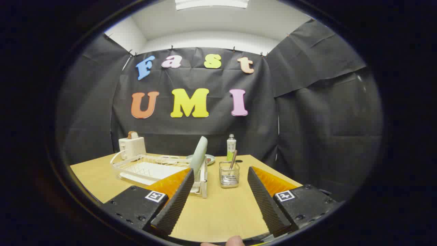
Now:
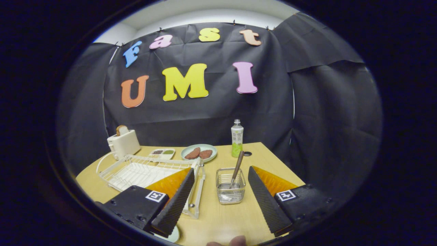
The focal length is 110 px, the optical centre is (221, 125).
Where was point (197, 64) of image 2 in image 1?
[201, 88]
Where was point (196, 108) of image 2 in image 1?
[198, 125]
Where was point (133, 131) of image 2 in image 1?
[142, 138]
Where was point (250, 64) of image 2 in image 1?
[243, 91]
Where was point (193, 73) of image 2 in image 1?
[198, 97]
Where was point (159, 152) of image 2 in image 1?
[166, 157]
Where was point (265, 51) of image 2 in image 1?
[256, 78]
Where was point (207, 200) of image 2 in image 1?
[211, 186]
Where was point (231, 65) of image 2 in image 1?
[228, 91]
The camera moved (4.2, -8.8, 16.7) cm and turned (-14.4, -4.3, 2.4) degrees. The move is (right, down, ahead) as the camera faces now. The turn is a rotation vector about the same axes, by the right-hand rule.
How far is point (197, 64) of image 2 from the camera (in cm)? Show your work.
In image 1: (201, 88)
Lens distortion: too large to triangulate
Depth by eye ≈ 70.4 cm
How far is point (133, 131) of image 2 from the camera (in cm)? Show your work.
In image 1: (142, 138)
Lens distortion: too large to triangulate
Depth by eye ≈ 54.0 cm
